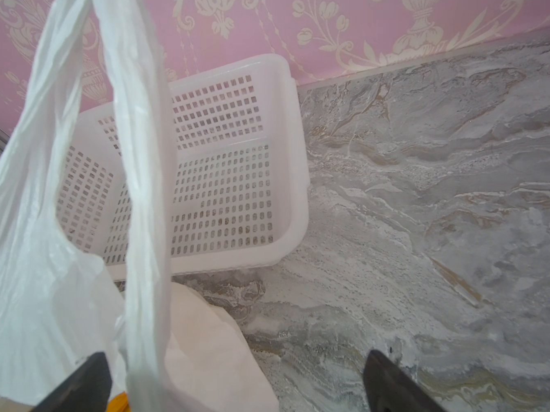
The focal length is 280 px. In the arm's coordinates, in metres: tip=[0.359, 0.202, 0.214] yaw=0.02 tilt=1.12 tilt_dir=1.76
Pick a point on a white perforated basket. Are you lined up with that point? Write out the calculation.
White perforated basket: pixel (239, 218)
Going straight down, the gripper lands at: (305, 398)
Gap right in the image ≈ -0.056 m
Gap up in the image ≈ 0.190 m
Image right, in the arm's axes = (cos(yaw), sin(yaw)) = (cos(0.02), sin(0.02)) = (1.000, 0.020)
Image up, in the arm's axes = (-sin(yaw), cos(yaw)) = (-0.020, 1.000)
Move = gap right × image right + gap up × image up = -0.056 × (1.000, 0.020) + 0.190 × (-0.020, 1.000) = (-0.060, 0.189) m
Target = tip + move = (0.359, 0.202) + (-0.060, 0.189) = (0.299, 0.391) m
Length of the move = √((-0.060)² + 0.189²) = 0.198 m
Lined up (within 0.02 m)? 0.198 ≥ 0.02, so no
